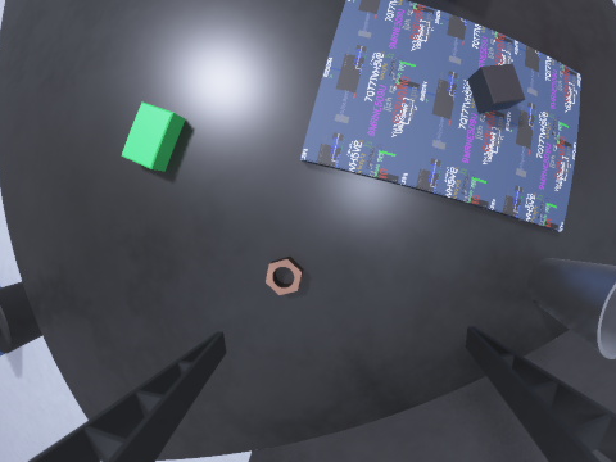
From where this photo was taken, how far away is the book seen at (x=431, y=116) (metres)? about 0.219 m
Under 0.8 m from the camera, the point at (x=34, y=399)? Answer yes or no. no
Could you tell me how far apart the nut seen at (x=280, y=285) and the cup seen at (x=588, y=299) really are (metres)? about 0.226 m
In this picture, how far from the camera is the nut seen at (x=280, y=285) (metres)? about 0.247 m
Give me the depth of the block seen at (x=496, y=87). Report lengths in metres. about 0.184 m
